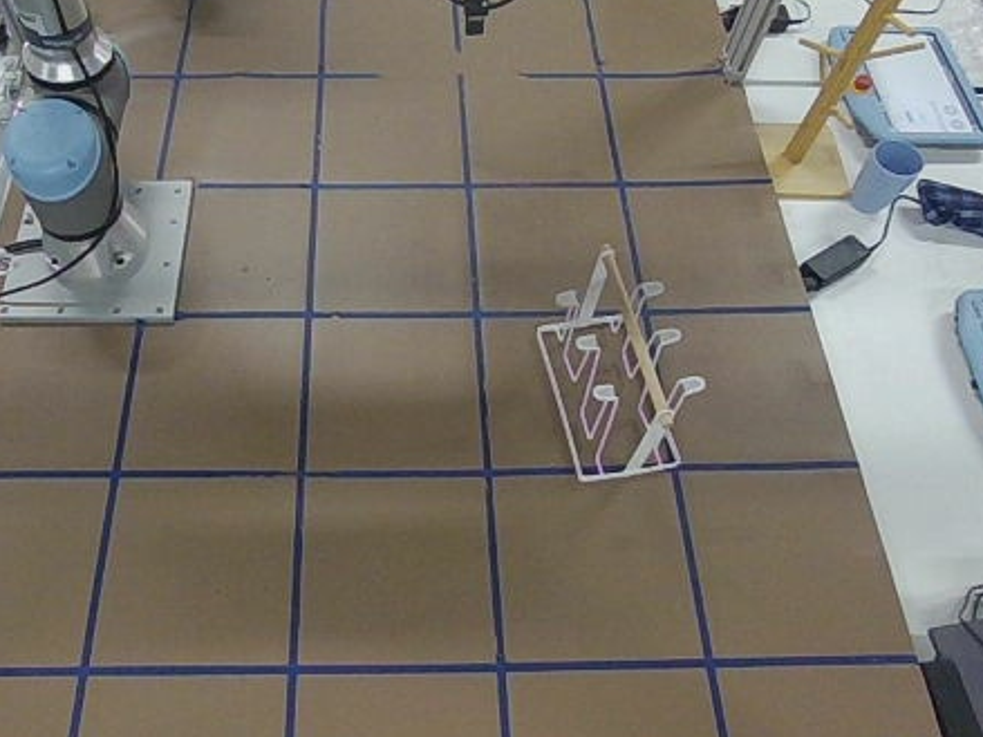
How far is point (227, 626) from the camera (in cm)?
97.1
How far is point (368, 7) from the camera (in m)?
1.505
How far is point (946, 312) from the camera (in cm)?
126.0
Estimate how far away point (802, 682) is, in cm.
93.4
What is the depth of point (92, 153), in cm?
103.9
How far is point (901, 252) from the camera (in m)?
1.320
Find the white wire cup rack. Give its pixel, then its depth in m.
(603, 352), 1.145 m
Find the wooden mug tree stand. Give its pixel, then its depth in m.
(807, 155), 1.391 m
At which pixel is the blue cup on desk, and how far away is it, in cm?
(892, 164), 130.6 cm
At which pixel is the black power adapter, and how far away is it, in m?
(831, 263), 1.284 m
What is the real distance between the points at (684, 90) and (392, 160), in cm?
51.9
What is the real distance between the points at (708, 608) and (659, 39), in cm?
99.3
